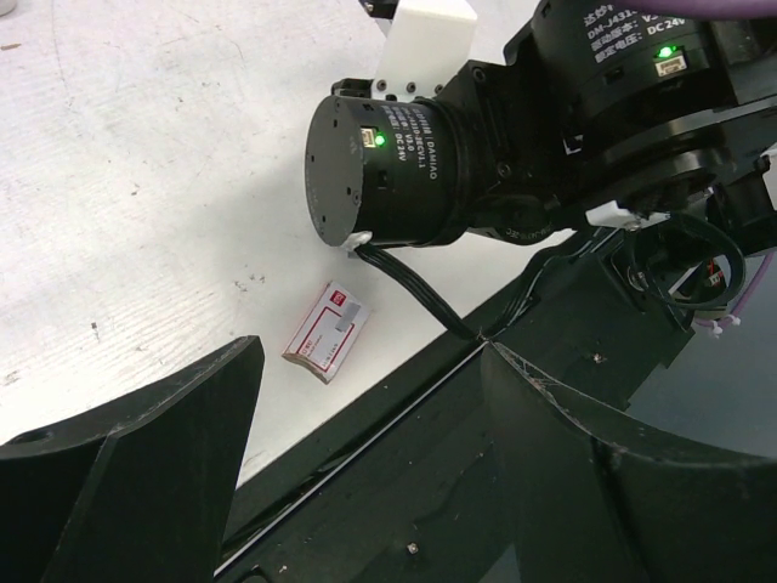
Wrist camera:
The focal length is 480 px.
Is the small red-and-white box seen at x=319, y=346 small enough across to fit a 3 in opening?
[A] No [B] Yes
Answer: B
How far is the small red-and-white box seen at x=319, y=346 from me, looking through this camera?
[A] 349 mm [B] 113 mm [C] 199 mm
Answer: A
